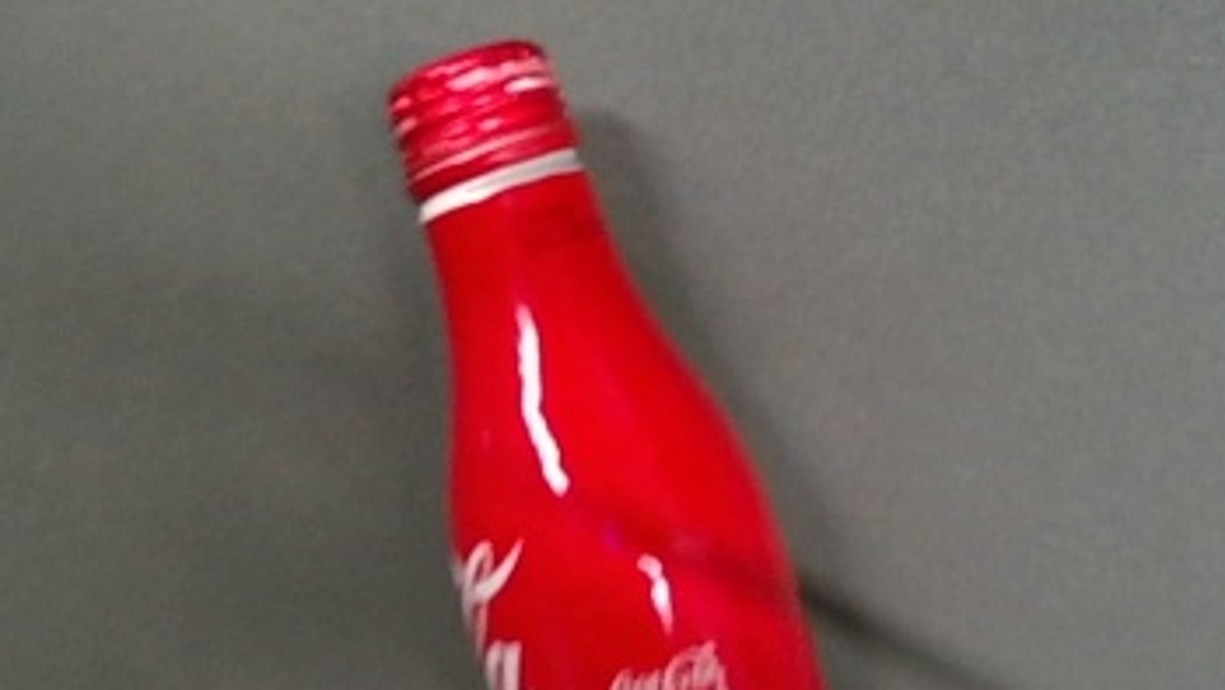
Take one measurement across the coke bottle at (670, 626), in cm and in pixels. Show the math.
True size ≈ 5.2 cm
Edge pixels: (487, 685), (797, 587)
Size in the image = sqrt((797 - 487)^2 + (685 - 587)^2) = 325 px
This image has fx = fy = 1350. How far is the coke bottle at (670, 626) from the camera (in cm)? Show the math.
Distance from the camera = focal length * true size / size in the image = 1350 * 5.2 / 325 = 21.6 cm
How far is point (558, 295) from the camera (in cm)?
21.2
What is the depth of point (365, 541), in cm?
25.7
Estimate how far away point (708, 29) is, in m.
0.232
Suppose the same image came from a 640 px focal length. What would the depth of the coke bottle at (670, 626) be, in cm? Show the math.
Distance from the camera = focal length * true size / size in the image = 640 * 5.2 / 325 = 10.2 cm
